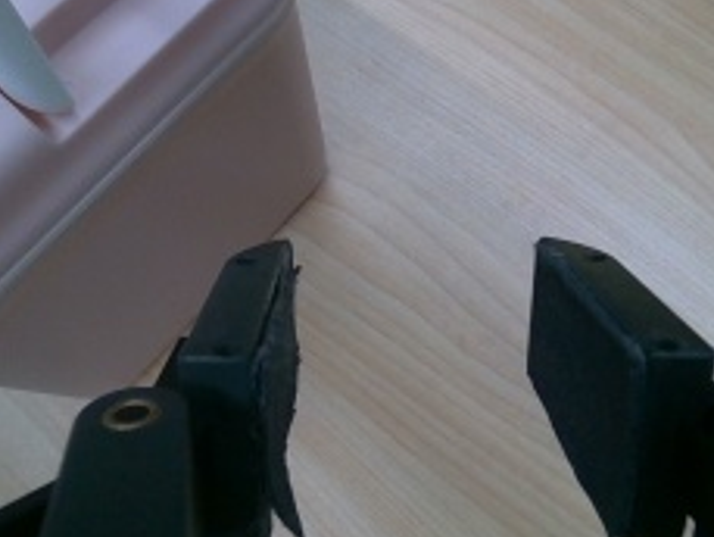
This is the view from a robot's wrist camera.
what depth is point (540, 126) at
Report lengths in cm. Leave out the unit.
30.3
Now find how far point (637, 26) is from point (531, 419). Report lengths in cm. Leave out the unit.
18.8
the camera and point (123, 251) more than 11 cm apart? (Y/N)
Y
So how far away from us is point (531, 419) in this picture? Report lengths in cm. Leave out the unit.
27.2
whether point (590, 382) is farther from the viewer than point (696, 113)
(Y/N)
N
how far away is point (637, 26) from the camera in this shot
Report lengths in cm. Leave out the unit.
31.2
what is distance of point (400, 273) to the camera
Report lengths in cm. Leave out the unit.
29.1
